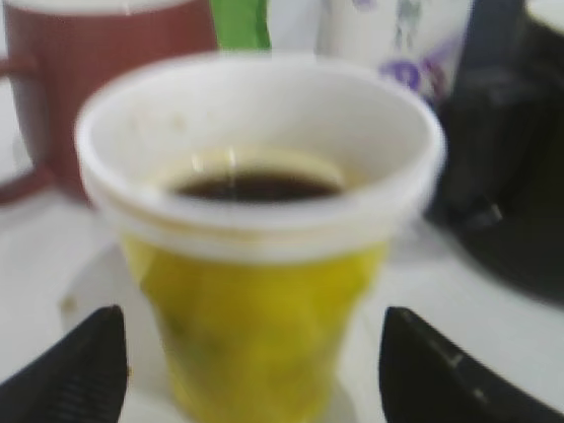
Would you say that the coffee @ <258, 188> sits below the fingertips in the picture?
no
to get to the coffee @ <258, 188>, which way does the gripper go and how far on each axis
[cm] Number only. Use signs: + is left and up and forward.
[-0.2, 3.5, 2.3]
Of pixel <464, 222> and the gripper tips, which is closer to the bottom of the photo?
the gripper tips
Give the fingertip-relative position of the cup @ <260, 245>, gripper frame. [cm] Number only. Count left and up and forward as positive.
[-0.1, 4.4, -3.2]
